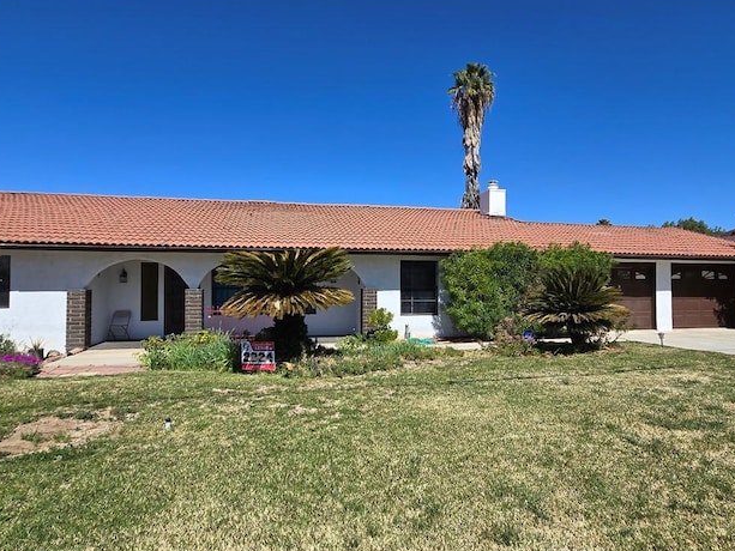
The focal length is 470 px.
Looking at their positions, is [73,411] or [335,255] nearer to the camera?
[73,411]

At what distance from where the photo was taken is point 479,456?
454cm

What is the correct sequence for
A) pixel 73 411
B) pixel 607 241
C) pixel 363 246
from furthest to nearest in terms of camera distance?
pixel 607 241 → pixel 363 246 → pixel 73 411

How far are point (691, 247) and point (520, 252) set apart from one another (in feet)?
28.7

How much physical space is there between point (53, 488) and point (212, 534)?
169cm

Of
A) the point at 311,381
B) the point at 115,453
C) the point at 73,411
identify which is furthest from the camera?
the point at 311,381

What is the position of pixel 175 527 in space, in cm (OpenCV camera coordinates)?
(-133, 175, 328)

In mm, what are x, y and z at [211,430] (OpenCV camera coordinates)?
(-1778, 1773, 5391)

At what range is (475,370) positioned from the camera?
903 cm

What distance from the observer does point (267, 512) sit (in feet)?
11.5

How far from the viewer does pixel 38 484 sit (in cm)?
396

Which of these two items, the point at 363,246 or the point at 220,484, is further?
the point at 363,246

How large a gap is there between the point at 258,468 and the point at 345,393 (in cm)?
297

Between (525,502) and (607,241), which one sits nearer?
(525,502)

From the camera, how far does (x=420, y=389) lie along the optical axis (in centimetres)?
740

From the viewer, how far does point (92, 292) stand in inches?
524

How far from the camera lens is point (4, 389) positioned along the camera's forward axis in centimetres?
736

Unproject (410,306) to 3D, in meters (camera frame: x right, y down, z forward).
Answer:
(1.38, 0.98, 15.09)

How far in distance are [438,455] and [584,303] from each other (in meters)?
7.90

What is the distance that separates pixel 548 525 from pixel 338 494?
5.14 ft

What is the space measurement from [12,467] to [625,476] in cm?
546

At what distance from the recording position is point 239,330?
48.4 feet

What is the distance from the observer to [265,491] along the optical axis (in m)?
3.82
